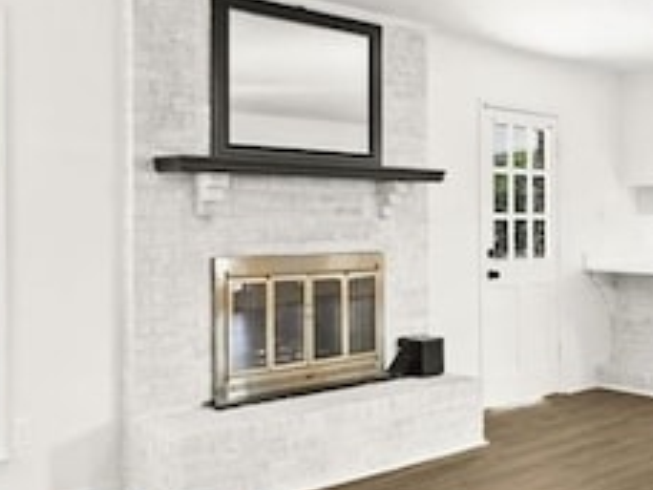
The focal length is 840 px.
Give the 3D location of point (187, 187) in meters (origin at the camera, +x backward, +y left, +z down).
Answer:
(-4.27, 0.68, -0.29)

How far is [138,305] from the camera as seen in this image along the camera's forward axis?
4.11 meters

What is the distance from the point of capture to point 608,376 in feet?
21.9

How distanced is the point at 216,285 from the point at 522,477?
6.12 feet

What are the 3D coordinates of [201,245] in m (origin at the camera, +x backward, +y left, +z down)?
(-4.32, 0.62, -0.01)

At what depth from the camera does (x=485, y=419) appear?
5599 mm

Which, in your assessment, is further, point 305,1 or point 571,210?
point 571,210

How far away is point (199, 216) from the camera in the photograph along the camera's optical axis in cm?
430

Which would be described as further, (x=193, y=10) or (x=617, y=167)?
(x=617, y=167)

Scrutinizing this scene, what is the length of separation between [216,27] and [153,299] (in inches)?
55.5

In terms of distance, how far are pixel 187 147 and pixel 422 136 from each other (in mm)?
1657

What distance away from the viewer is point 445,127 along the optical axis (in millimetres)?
5609

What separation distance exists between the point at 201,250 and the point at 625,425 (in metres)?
3.02

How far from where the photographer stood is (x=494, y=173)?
594cm

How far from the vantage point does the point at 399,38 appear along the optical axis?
16.8ft

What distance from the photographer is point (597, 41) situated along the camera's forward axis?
18.4 feet

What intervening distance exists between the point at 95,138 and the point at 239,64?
85 cm

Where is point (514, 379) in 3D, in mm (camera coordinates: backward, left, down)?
(-6042, -1369, 967)

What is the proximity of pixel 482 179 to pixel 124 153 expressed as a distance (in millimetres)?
2676

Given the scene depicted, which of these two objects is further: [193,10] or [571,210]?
[571,210]

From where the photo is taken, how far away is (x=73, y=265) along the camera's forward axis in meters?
4.00
